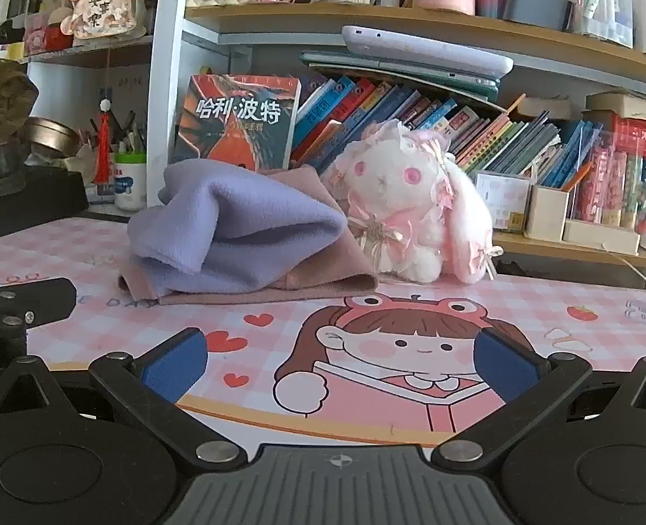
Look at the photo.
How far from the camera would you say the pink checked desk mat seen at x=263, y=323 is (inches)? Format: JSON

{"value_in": 13.2}

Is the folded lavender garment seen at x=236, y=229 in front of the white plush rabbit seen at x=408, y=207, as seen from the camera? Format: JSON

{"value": true}

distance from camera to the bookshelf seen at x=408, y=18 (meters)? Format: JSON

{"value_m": 0.446}

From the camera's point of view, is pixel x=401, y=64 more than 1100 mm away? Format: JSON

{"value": false}

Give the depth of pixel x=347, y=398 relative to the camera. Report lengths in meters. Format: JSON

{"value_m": 0.246}

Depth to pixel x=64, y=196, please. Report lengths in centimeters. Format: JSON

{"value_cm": 59.9}

